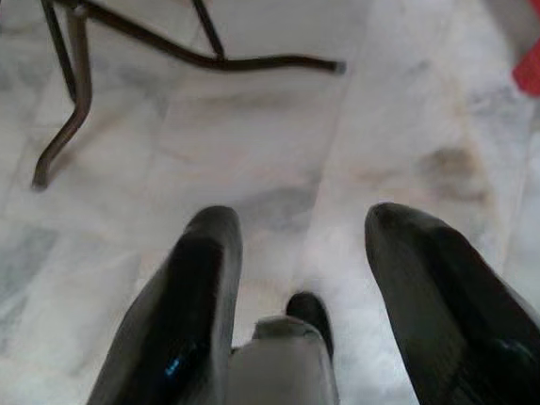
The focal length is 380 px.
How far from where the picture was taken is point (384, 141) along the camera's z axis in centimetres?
68.3

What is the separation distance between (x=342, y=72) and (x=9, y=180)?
713 millimetres

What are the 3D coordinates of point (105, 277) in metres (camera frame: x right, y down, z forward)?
(-0.304, 0.138, 0.696)

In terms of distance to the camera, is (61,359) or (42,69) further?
(42,69)

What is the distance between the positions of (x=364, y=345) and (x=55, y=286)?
56.6 centimetres

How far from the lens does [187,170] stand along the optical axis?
71.4 cm

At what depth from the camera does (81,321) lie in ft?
2.255

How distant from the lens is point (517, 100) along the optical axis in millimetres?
676

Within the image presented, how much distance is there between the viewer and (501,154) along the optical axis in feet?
2.169

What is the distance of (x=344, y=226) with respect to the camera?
661 millimetres

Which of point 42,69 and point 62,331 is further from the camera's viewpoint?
point 42,69

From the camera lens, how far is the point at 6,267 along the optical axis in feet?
2.394

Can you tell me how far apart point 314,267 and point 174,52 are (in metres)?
0.402

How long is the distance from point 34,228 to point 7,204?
9.1cm

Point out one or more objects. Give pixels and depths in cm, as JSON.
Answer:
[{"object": "tiled floor", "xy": [268, 147], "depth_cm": 70.4}]

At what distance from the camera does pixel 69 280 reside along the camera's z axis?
70.5cm

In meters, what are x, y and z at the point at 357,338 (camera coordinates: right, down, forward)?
(0.142, 0.221, 0.625)
